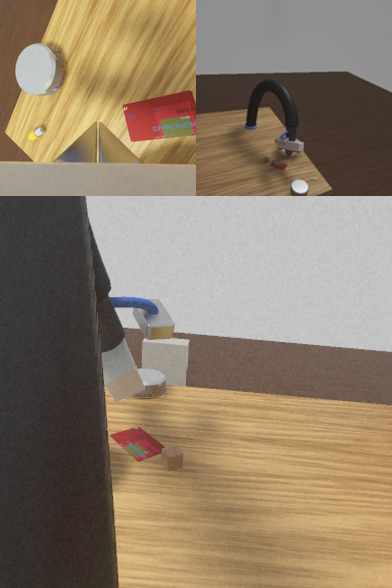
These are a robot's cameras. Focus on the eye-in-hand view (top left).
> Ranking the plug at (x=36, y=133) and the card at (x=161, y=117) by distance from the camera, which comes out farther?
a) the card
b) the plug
b
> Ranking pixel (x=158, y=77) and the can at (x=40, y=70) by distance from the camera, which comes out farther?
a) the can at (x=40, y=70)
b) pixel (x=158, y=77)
a
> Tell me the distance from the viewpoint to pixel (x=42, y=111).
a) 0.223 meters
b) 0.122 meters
a
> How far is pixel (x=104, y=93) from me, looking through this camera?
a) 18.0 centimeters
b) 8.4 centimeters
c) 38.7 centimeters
a
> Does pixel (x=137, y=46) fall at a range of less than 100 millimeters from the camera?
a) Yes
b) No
b
